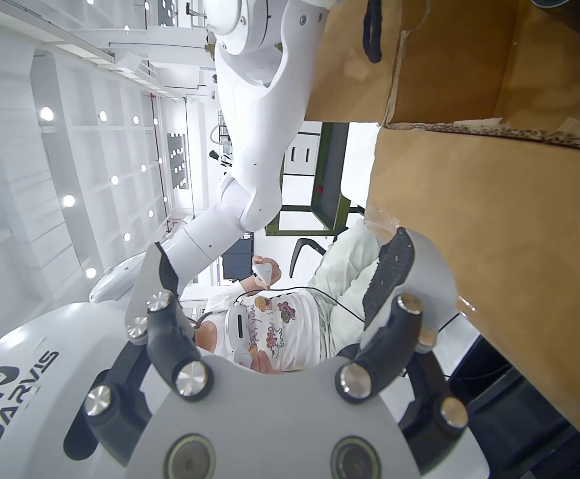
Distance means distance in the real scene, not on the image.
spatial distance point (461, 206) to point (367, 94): 17.1 cm
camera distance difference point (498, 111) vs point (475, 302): 10.1 cm
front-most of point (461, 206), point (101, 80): Point (461, 206)
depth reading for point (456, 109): 25.1 cm
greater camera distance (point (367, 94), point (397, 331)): Point (367, 94)
